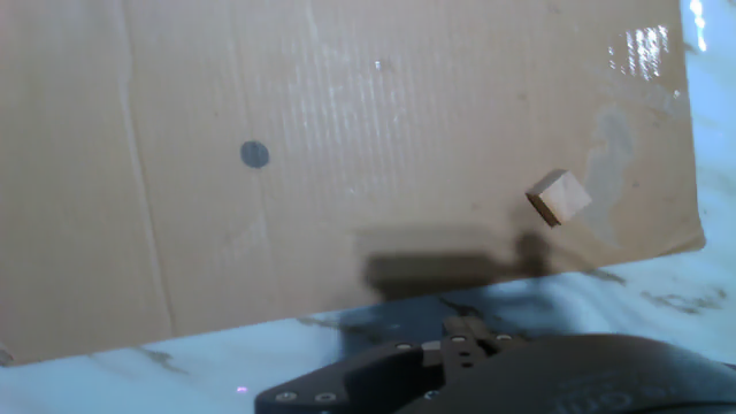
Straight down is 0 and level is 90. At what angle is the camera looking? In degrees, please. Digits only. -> 6
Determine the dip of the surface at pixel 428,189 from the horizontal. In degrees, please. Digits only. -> 1
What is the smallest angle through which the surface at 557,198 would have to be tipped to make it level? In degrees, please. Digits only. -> 5
